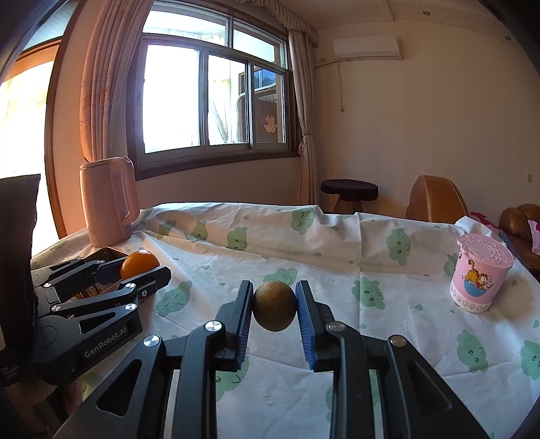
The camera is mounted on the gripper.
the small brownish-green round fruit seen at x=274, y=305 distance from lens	10.4 centimetres.
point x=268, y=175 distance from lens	195.8 centimetres.
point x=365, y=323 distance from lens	19.7 centimetres.
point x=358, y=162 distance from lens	216.6 centimetres.
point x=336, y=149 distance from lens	226.5 centimetres.
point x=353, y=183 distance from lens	196.8 centimetres.
